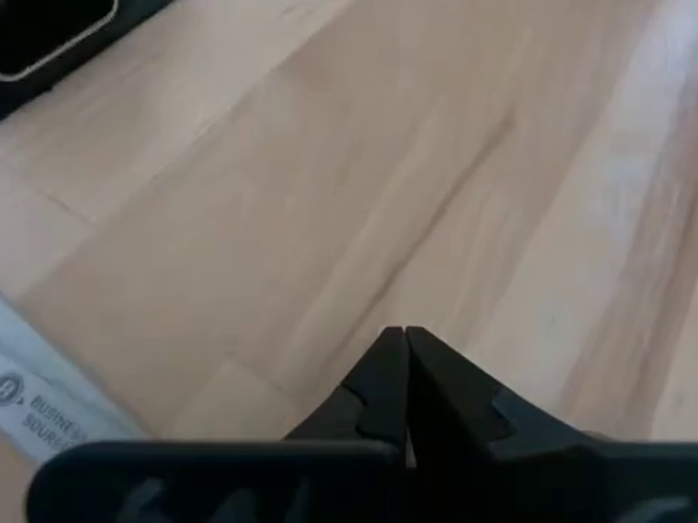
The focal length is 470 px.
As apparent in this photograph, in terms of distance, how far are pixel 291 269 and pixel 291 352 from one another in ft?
0.06

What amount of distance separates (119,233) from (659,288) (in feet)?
0.45

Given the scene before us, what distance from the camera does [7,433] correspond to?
0.09 meters

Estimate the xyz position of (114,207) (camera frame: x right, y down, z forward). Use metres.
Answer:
(-0.055, -0.013, 0.110)

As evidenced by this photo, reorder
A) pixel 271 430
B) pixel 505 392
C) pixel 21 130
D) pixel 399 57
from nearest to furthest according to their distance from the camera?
pixel 505 392, pixel 271 430, pixel 21 130, pixel 399 57

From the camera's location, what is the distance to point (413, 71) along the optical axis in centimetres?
14.6

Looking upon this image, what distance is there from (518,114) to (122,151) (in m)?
0.11

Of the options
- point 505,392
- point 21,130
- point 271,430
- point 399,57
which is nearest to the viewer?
point 505,392

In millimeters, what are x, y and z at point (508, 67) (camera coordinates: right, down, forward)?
(52, -63, 153)

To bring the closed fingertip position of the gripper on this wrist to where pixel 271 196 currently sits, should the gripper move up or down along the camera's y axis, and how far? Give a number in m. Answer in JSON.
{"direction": "up", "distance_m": 0.035}

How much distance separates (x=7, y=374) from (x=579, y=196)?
0.14m

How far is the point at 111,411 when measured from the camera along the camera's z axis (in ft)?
0.30

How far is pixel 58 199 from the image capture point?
11.0 cm

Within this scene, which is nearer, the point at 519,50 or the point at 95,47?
the point at 95,47

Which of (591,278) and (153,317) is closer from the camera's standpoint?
(153,317)

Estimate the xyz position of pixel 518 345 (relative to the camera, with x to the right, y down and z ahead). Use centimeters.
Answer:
(4.0, 2.0, 11.1)

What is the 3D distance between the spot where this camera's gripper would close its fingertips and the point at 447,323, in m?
0.01

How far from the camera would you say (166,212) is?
11.2 centimetres

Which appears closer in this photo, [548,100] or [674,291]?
[674,291]

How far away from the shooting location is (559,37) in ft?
0.53

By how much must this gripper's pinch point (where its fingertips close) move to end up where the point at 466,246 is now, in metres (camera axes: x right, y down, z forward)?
(0.018, -0.023, 0.012)

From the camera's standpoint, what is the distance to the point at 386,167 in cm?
12.8

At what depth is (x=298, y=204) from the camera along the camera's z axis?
4.71 inches

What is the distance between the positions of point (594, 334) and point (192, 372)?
0.09 metres

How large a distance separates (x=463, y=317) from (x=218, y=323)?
56mm

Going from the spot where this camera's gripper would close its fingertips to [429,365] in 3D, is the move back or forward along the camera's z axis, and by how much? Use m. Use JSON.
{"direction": "back", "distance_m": 0.027}

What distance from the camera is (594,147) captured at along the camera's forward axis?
5.62 inches
